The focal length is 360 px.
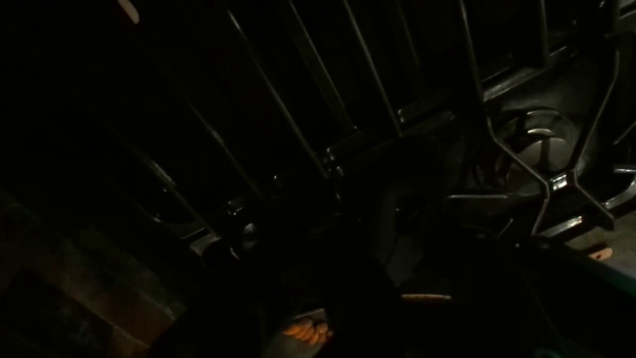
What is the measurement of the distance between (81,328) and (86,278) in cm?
4.5

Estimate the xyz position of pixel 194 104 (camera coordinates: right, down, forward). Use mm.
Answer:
(-84, -50, 242)

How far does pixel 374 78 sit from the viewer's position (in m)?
0.242

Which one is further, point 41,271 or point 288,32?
point 41,271

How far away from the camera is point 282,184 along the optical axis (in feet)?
1.011

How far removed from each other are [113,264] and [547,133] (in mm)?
438

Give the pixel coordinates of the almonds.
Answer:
(309, 332)

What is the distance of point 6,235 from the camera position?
28.5cm

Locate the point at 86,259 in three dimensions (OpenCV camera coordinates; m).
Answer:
(-0.219, 0.074, 0.342)

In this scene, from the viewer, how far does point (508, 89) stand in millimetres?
292

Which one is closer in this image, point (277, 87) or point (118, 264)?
point (277, 87)

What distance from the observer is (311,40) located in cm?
25.0

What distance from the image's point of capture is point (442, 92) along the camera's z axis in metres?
0.286

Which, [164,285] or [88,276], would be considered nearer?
[88,276]

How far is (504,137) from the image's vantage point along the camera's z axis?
13.55 inches

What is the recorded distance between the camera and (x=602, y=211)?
360mm

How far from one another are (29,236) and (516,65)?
0.414 m

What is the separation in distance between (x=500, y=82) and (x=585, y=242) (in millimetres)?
260
